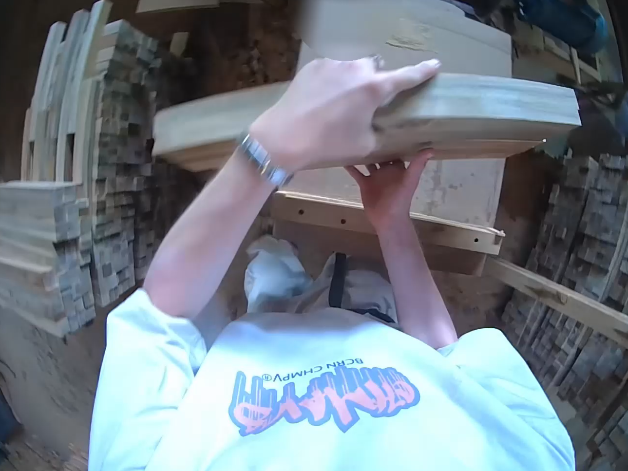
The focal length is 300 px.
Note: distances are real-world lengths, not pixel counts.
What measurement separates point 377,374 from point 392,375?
17 mm

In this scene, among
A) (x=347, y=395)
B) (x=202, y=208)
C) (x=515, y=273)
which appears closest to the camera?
(x=202, y=208)

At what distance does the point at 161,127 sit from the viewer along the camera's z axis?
0.864 ft

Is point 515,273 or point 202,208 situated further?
point 515,273

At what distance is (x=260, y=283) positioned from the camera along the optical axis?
739mm

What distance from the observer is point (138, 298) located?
247 millimetres

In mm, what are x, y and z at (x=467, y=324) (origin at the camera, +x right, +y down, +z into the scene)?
(809, 475, 1383)

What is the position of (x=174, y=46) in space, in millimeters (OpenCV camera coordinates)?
(-640, -857, 1055)

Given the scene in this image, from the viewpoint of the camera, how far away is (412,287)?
1.310 ft

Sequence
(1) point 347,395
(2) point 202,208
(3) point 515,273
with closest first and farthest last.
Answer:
(2) point 202,208 → (1) point 347,395 → (3) point 515,273

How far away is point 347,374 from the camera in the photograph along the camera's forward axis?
0.955 ft

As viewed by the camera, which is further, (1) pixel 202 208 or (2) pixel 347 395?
(2) pixel 347 395

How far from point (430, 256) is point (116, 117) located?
967mm

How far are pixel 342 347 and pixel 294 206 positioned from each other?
0.876 ft

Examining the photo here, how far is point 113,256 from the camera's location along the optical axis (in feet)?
2.794

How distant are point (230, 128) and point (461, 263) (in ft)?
1.689

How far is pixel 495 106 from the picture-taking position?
22.9 centimetres

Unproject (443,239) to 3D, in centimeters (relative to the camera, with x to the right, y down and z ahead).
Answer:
(24.5, 0.7, 53.0)

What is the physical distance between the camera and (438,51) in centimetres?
47.6

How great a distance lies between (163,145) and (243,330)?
10.08 inches

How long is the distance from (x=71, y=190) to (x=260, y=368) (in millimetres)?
715

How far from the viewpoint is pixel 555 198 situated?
1024 millimetres
